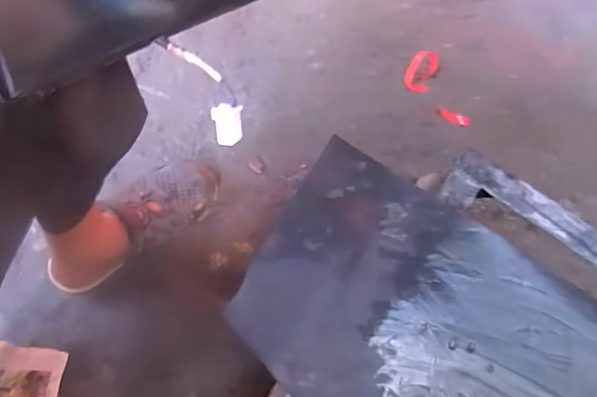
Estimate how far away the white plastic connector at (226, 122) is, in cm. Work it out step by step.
Edge pixels: (226, 102), (226, 147)
True span: about 2.7 cm
Apparent span = 147 - 102 = 45 px
Focal length: about 500 px
Distance = focal length * true span / apparent span = 500 * 2.7 / 45 = 30.0 cm
